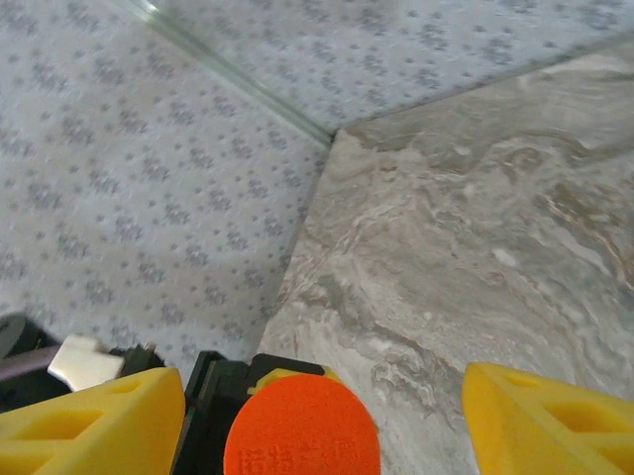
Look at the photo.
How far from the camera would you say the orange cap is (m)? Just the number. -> 0.120
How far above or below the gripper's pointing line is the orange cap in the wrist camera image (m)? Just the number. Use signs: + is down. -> 0.033
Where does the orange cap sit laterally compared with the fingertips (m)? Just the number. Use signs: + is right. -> -0.006
